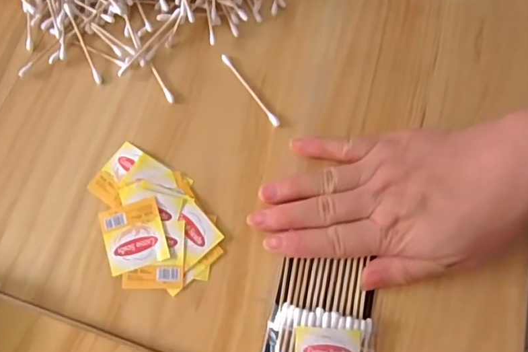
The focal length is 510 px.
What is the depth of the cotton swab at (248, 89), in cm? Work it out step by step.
Edges: (222, 53), (280, 127)
Physical size ≈ 7.1 cm
Size in the image = √((280 − 222)² + (127 − 53)²) = 94 px
Distance = focal length × physical size ÷ size in the image = 510 × 7.1 ÷ 94 = 38.5 cm
